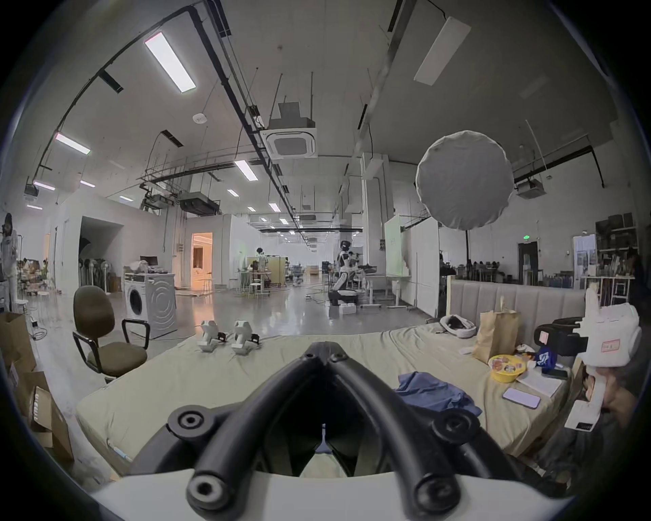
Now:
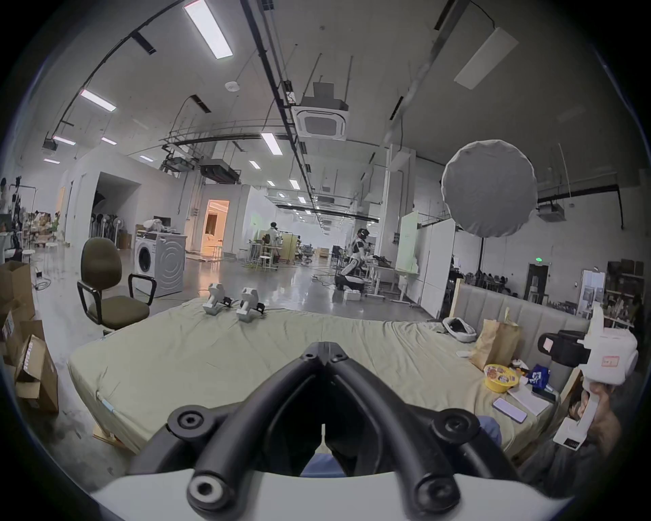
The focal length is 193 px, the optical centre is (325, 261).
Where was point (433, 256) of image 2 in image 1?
[421, 256]
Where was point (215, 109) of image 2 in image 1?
[187, 142]
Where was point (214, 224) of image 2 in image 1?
[201, 257]
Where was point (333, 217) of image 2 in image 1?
[318, 234]
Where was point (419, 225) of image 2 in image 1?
[402, 228]
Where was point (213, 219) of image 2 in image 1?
[199, 253]
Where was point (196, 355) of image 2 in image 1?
[198, 395]
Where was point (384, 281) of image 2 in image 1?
[377, 289]
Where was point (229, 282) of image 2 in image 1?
[224, 313]
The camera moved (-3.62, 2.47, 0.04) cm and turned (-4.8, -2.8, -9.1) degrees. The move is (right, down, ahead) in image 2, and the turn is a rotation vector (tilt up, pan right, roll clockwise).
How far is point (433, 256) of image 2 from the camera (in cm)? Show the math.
Match in image 1: (421, 256)
Lens distortion: too large to triangulate
Depth ≈ 337.6 cm
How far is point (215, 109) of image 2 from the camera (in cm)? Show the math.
Match in image 1: (187, 142)
Lens distortion: too large to triangulate
Depth ≈ 442.3 cm
